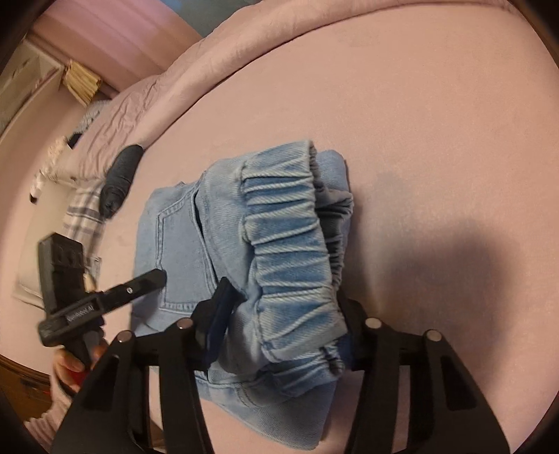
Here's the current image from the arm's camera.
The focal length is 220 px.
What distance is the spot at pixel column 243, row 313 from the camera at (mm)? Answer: It's roughly 93 millimetres from the lens.
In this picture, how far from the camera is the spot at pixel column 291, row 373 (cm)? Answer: I'd say 8.1 centimetres.
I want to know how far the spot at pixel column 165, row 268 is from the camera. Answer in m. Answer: 0.168 metres.
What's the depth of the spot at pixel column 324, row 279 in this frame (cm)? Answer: The camera is 8.2 centimetres from the spot at pixel column 324, row 279.
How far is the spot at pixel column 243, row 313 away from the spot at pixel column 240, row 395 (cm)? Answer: Roughly 5.2 centimetres in a straight line.
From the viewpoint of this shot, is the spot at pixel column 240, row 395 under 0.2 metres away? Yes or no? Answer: Yes.
